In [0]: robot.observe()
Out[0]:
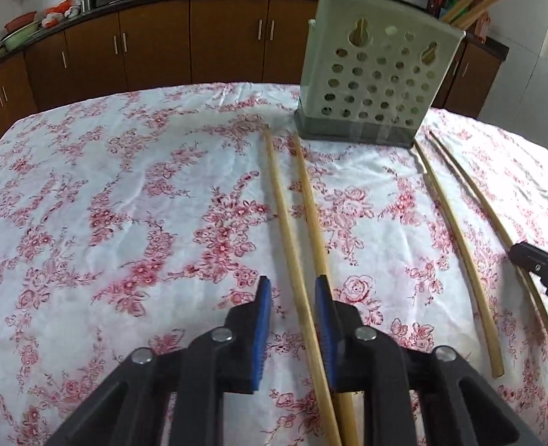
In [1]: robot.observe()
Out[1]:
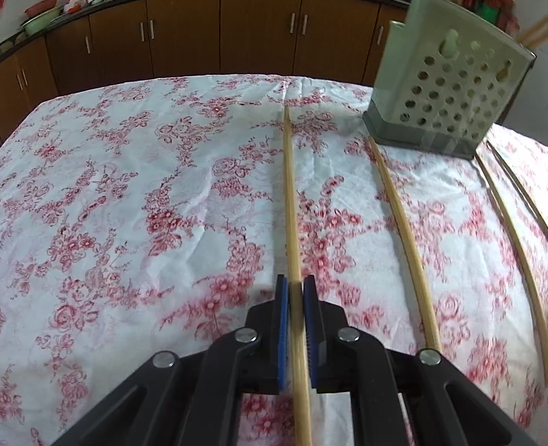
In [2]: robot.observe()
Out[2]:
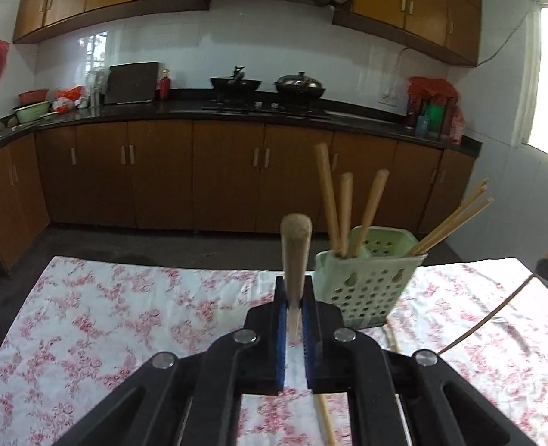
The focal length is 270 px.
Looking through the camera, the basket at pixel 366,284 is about 0.31 meters away.
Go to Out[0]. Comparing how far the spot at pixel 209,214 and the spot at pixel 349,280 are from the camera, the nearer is the spot at pixel 349,280.
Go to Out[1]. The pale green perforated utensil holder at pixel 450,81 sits 0.16 meters from the camera.
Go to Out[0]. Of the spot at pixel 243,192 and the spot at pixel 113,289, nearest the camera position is the spot at pixel 113,289.
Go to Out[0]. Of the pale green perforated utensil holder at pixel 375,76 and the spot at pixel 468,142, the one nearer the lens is the pale green perforated utensil holder at pixel 375,76.
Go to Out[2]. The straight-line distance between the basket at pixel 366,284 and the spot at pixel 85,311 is 0.41 meters.
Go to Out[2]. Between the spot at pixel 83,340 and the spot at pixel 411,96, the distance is 2.27 meters.
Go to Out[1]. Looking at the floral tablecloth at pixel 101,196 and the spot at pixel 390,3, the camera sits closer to the floral tablecloth at pixel 101,196.
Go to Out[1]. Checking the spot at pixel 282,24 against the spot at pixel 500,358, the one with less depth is the spot at pixel 500,358.
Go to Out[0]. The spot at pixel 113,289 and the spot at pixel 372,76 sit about 0.25 meters from each other.
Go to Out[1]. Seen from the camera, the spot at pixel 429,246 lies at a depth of 0.15 meters.
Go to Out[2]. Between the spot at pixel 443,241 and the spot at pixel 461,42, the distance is 1.63 meters.
